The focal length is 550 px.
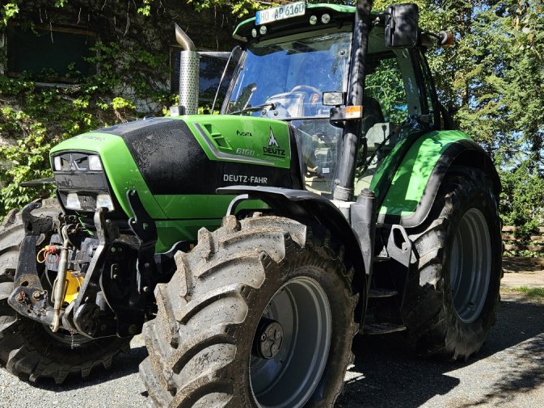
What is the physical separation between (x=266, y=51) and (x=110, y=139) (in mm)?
1734

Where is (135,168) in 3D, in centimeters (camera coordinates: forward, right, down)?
(305, -76, -20)

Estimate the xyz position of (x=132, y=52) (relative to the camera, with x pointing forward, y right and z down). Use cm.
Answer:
(946, -242, -263)

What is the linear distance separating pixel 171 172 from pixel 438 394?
232cm

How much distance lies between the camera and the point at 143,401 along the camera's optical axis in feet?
11.7

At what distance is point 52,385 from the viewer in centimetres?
387

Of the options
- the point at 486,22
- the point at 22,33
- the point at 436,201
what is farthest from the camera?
the point at 486,22

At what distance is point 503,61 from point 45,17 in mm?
11914

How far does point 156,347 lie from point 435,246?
223cm

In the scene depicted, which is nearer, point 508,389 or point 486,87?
point 508,389

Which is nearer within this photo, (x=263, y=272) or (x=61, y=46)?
(x=263, y=272)

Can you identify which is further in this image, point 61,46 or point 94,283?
point 61,46

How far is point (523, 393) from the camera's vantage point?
374cm

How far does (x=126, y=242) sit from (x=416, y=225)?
2.04 meters

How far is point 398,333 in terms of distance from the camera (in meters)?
4.27

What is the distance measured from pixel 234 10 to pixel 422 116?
594 centimetres

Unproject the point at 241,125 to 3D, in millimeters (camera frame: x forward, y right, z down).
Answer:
(3467, -195, -499)

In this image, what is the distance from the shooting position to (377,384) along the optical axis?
3.84 meters

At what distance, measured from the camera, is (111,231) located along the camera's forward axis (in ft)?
9.63

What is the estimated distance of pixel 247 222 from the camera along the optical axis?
279 centimetres

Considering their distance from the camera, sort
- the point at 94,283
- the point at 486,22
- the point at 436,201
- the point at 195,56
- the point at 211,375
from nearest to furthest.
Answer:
the point at 211,375 → the point at 94,283 → the point at 195,56 → the point at 436,201 → the point at 486,22

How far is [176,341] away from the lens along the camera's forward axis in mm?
2396

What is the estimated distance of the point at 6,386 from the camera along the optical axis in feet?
12.7
